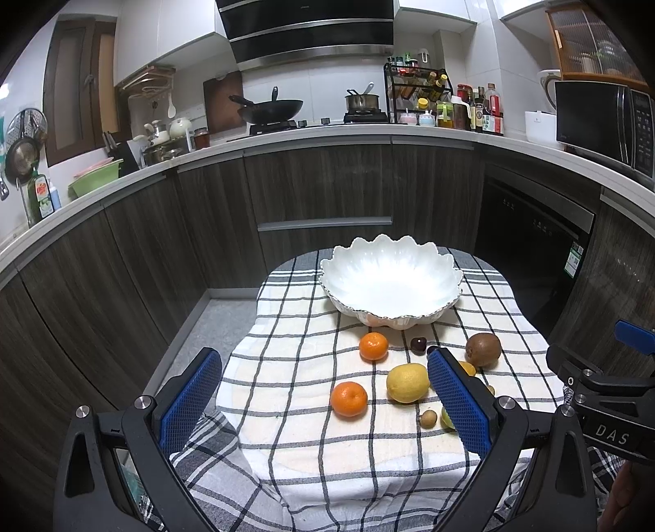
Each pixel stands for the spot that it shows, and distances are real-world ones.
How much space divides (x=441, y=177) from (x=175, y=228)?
1.204 metres

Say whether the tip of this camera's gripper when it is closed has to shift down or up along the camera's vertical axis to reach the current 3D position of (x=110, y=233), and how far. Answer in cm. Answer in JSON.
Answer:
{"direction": "up", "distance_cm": 19.1}

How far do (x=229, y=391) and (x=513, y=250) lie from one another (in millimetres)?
926

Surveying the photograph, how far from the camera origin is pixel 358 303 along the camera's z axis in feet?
1.631

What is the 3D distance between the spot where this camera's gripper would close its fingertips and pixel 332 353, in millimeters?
289

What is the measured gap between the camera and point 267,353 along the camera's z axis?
413 millimetres

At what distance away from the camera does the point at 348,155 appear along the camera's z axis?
2.930 feet

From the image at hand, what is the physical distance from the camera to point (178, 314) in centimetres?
105.4

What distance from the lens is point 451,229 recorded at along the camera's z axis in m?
1.019

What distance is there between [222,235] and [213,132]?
0.784 meters

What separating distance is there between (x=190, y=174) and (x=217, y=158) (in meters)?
0.162

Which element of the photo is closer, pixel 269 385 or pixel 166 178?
pixel 269 385

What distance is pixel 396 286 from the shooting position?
54.0cm

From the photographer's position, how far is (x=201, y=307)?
126.3cm

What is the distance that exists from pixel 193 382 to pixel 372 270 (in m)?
0.528

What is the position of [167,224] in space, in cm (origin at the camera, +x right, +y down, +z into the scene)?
(-71.3, -24.4, 96.0)

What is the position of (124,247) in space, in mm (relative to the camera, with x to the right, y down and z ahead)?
(-738, -113, 707)

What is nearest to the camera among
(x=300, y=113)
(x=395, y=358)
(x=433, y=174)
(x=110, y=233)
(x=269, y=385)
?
(x=269, y=385)

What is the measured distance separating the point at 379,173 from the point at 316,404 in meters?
0.873

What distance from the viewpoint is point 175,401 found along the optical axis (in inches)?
2.67

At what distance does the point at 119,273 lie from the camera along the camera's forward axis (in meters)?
0.684

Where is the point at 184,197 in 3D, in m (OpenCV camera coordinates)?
(-0.664, -0.384, 1.018)

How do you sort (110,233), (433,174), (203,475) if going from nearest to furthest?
1. (203,475)
2. (110,233)
3. (433,174)

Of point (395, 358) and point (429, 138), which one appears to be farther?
point (429, 138)

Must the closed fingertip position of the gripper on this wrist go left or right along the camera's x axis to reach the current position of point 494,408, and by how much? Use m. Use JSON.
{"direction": "right", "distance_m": 0.057}

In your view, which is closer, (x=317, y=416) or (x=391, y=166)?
(x=317, y=416)

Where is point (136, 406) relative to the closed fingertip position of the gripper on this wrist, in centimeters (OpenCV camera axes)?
(-6.4, 0.9, -7.1)
